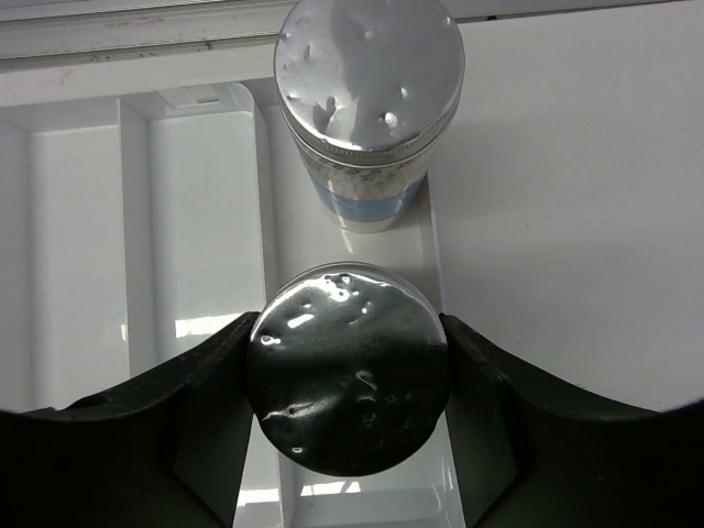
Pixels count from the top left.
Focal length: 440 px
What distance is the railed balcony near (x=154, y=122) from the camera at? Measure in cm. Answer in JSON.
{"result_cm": null}
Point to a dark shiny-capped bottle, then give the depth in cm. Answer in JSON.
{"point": [330, 407], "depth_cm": 11.3}
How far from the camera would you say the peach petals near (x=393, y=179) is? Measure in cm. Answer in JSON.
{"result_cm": null}
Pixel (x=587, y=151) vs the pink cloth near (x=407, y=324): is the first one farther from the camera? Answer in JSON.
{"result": null}
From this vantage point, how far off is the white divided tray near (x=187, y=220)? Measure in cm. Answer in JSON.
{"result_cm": 27.3}
